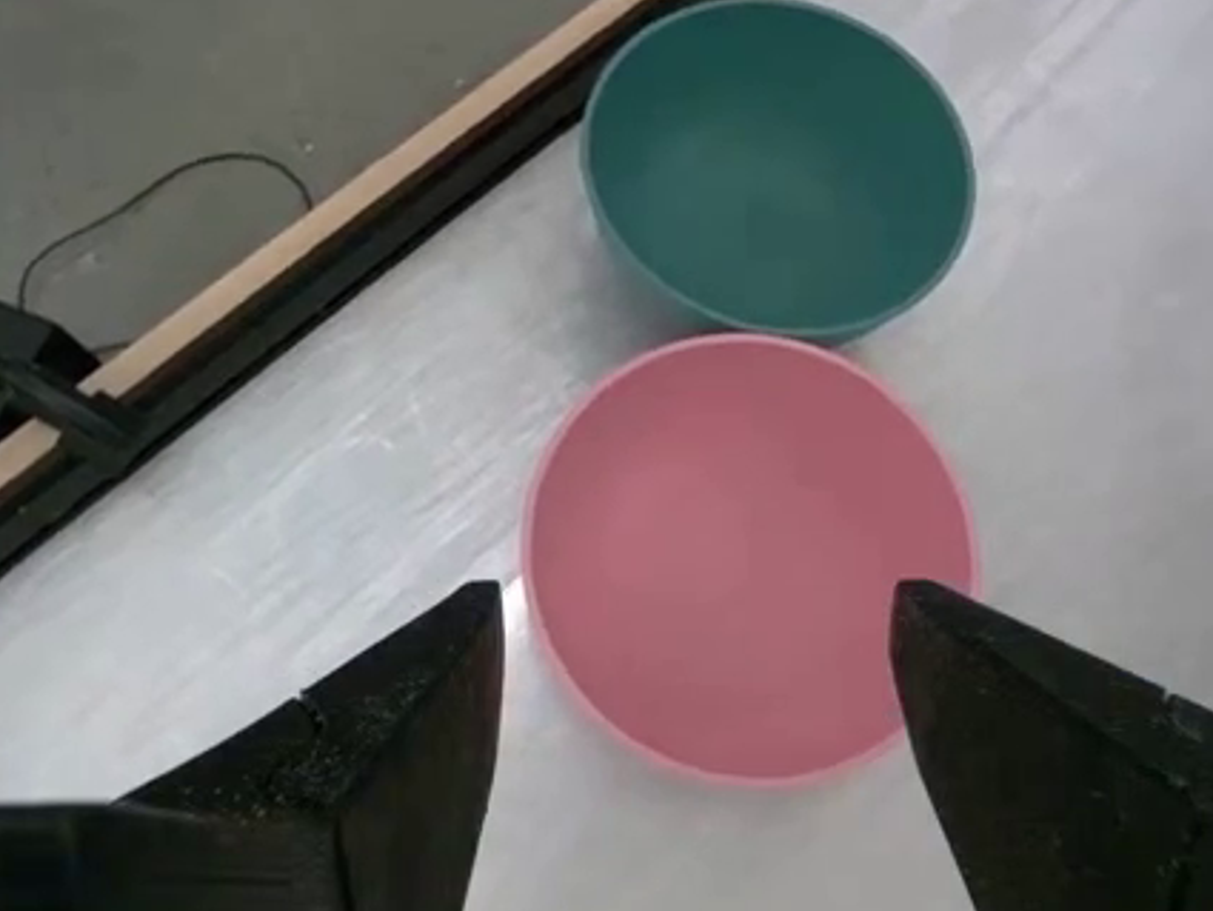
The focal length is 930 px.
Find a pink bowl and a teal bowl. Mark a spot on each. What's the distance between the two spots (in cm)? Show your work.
Pink bowl: at (746, 555), depth ≈ 36.3 cm
Teal bowl: at (783, 164), depth ≈ 40.8 cm
Offset across the image ≈ 17.0 cm
Depth offset = 40.8 - 36.3 = 4.5 cm
Total distance = sqrt(offset across the image^2 + depth offset^2) = sqrt(17.0^2 + 4.5^2) = 17.6 cm
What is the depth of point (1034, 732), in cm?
7.6
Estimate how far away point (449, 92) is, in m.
1.275
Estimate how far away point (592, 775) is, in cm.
35.1
